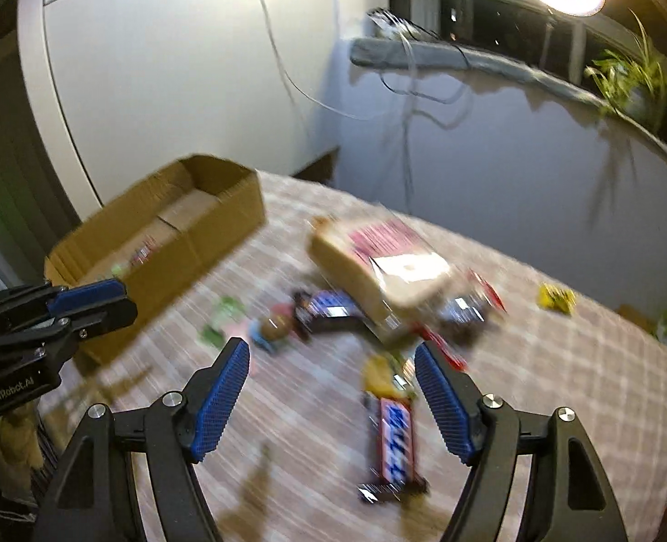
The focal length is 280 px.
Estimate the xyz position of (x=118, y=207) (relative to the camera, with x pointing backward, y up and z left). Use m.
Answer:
(-0.284, 0.083, 0.281)

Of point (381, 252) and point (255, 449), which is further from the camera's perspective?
point (381, 252)

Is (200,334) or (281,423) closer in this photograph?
(281,423)

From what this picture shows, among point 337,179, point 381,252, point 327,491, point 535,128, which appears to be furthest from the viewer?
point 337,179

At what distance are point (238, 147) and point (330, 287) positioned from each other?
0.381 meters

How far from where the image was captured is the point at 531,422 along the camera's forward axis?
61mm

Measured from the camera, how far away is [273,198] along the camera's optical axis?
350 mm

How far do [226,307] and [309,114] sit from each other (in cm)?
53.8

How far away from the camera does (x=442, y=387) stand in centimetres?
8.4

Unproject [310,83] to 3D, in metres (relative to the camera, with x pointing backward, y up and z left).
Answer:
(-0.544, 0.432, 0.051)

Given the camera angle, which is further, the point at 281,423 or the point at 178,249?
the point at 178,249

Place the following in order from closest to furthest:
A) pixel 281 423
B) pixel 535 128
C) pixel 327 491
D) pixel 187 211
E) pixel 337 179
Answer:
1. pixel 327 491
2. pixel 281 423
3. pixel 187 211
4. pixel 535 128
5. pixel 337 179

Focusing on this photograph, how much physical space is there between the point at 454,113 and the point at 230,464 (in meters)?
0.693

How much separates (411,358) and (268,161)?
511 mm

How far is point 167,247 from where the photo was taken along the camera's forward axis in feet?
0.690

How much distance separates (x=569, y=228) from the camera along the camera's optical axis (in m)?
0.486

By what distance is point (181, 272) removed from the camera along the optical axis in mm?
238

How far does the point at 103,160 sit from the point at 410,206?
716 millimetres

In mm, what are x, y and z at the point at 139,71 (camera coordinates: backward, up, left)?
(-246, 279, 269)

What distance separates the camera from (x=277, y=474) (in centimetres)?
14.4

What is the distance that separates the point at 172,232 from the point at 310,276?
19.4 centimetres

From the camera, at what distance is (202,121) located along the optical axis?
0.385 m

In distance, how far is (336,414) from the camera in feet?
0.573
